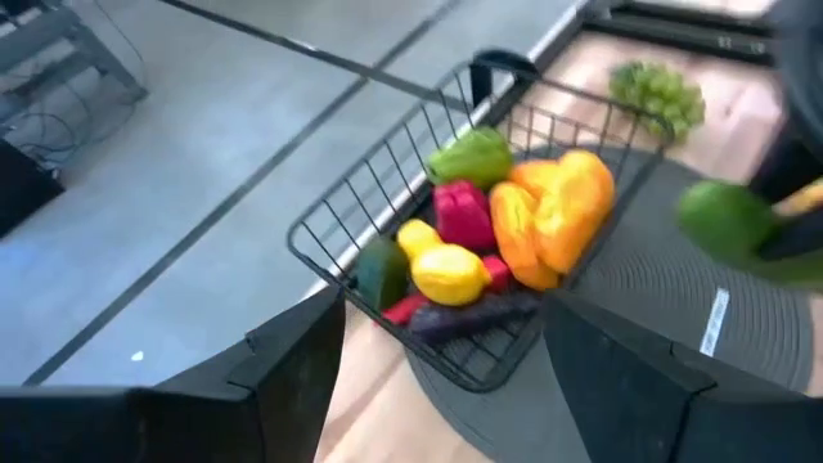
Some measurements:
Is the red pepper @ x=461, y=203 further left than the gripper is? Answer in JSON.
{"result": false}
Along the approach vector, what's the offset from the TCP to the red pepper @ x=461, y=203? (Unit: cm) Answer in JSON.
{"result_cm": 30.2}
